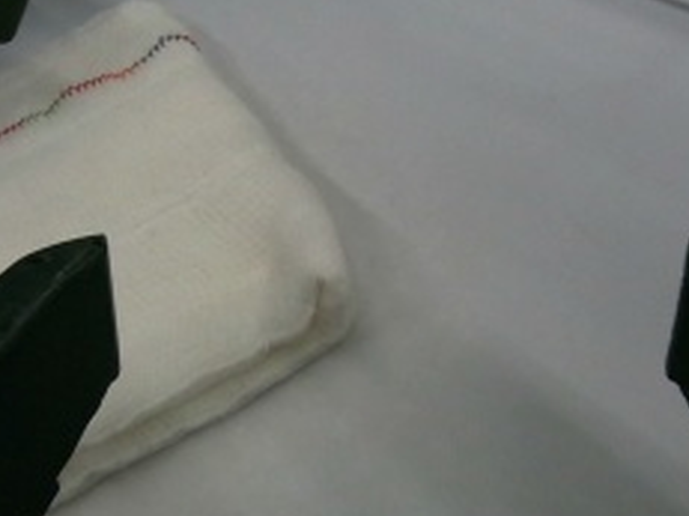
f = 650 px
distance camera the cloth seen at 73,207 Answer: About 16.3 cm from the camera.
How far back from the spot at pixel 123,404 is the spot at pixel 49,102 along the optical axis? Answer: The gap is 5.7 cm.
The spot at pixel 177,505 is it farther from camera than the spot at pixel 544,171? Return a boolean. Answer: False
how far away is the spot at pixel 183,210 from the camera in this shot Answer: It's about 15.7 cm away.
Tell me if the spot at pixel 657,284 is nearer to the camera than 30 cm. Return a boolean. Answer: True
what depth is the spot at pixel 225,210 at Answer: Roughly 15.5 cm from the viewpoint.
